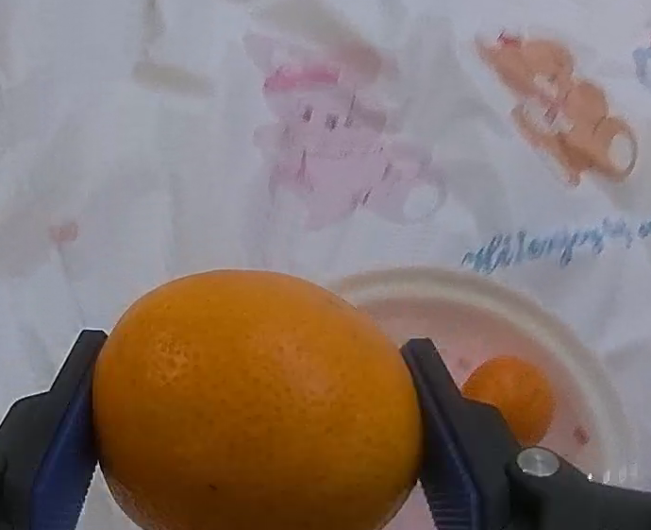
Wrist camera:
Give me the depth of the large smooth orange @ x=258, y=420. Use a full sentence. Along the camera's viewing axis, the large smooth orange @ x=258, y=420 is 8.1cm out.
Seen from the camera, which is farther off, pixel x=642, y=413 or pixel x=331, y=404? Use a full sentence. Looking at pixel x=642, y=413 and pixel x=331, y=404, the one further back is pixel x=642, y=413.
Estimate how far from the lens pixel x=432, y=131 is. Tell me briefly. From the viewpoint of this photo, pixel x=432, y=131 is 34.4cm away.
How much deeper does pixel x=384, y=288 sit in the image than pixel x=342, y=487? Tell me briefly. The depth offset of pixel x=384, y=288 relative to pixel x=342, y=487 is 19.0cm.
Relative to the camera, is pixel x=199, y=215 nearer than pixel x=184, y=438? No
